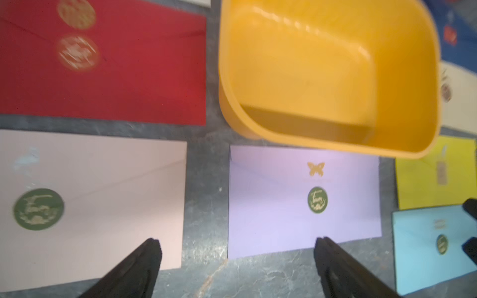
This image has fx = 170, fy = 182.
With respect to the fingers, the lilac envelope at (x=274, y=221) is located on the right.
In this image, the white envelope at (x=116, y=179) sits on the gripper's left.
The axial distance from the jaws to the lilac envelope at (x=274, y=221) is 71 mm.
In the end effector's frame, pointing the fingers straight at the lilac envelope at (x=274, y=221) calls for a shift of 42 mm right and 63 mm down.
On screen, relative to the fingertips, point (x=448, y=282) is lower.
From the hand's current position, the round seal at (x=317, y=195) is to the right.
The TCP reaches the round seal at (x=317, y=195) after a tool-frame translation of 99 mm right, 51 mm down and 98 mm forward.
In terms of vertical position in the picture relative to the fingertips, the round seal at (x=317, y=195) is further up.
